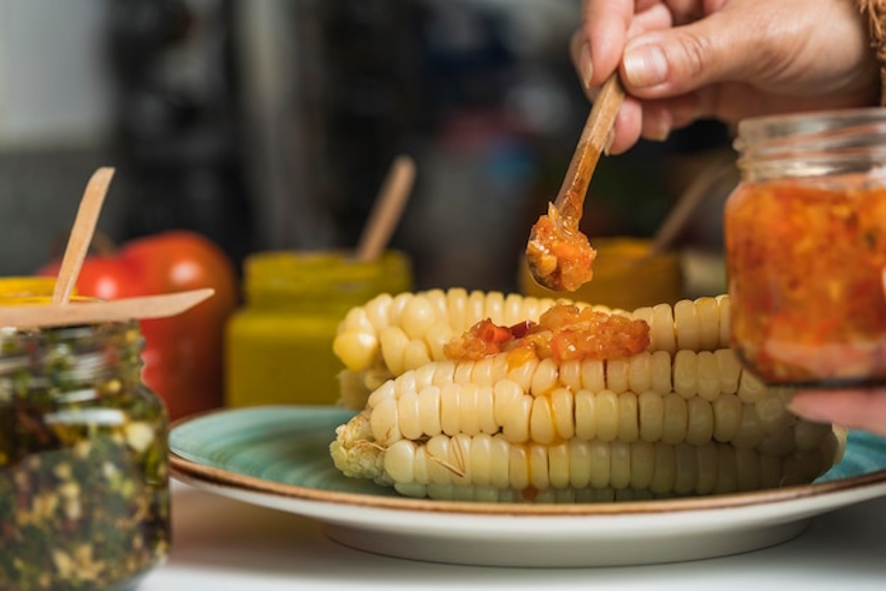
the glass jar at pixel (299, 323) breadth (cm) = 5.6
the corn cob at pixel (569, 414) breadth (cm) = 5.7
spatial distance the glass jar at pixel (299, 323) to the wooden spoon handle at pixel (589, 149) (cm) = 20.6
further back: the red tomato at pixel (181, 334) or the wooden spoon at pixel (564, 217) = red tomato
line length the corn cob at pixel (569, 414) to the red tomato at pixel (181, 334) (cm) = 29.8
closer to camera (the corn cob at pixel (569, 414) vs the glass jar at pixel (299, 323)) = corn cob
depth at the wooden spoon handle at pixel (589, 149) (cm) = 61.0
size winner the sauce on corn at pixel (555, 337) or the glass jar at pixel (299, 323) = glass jar
